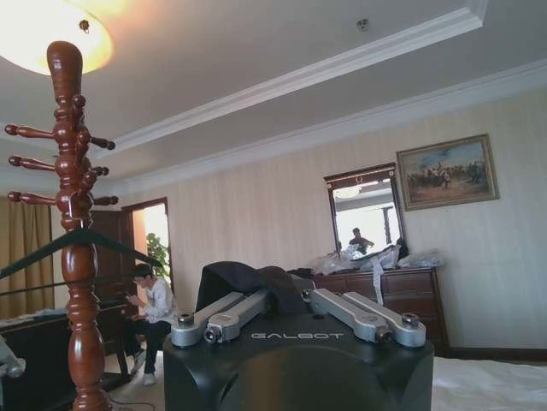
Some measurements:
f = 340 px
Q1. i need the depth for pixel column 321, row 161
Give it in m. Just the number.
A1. 3.78

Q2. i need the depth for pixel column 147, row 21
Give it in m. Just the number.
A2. 2.04

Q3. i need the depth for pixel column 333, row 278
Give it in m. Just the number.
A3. 3.15

